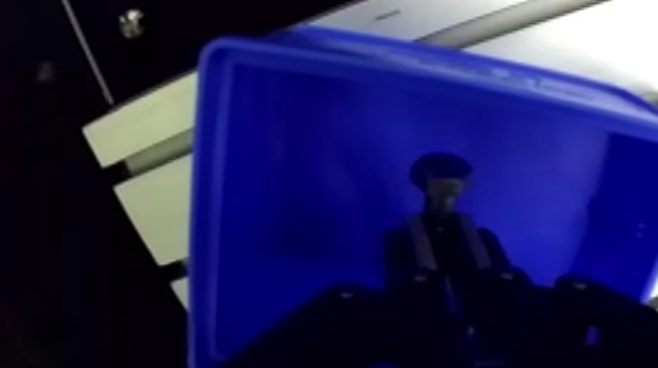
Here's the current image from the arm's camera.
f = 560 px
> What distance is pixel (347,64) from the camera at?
Depth: 12.6 cm.
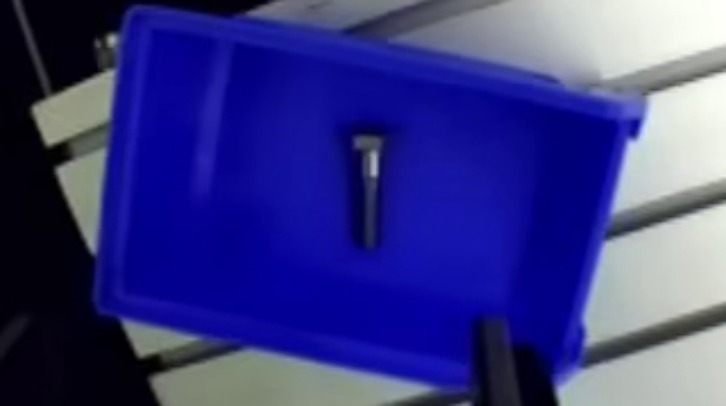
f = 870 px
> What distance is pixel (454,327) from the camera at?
Depth: 31.2 cm.
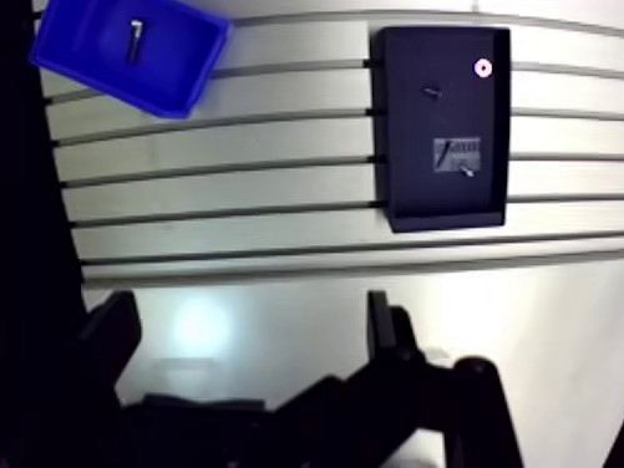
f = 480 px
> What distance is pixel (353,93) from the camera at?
Depth: 46.3 cm.
